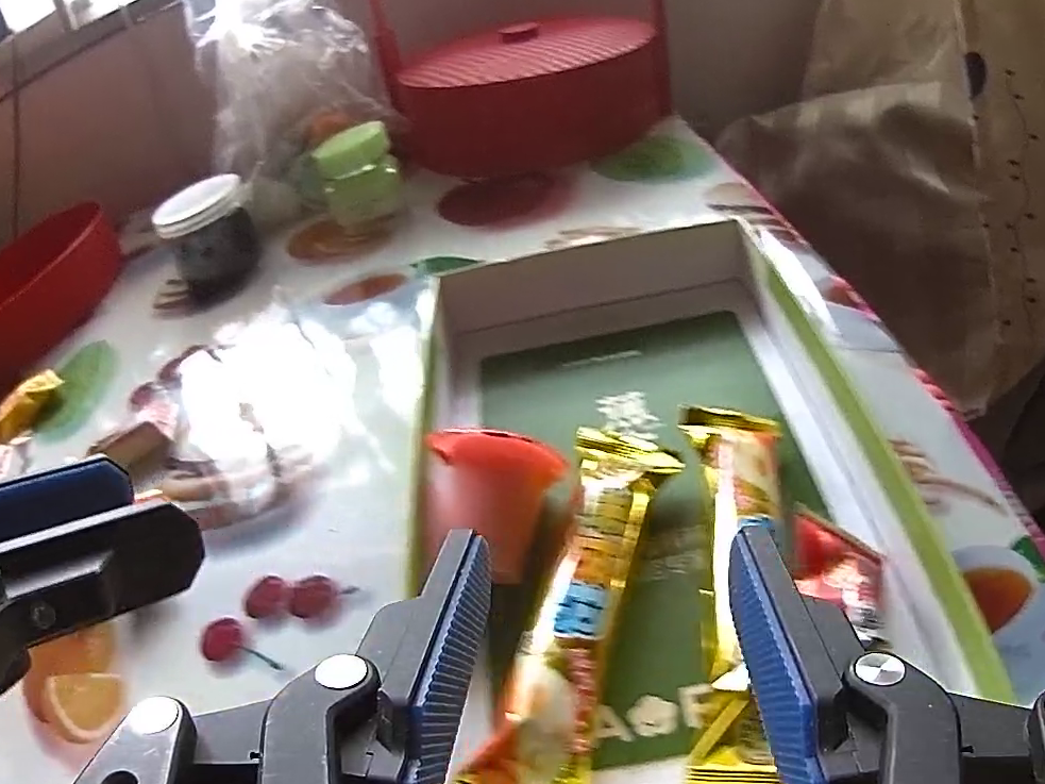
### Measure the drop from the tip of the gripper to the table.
about 77 millimetres

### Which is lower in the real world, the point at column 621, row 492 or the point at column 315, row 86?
the point at column 621, row 492

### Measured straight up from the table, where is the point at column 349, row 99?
about 71 millimetres

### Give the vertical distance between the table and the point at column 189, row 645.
about 0 millimetres

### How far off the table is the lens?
about 190 millimetres

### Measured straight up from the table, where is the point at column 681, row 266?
about 17 millimetres

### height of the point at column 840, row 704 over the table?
about 108 millimetres

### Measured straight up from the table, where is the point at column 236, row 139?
about 74 millimetres

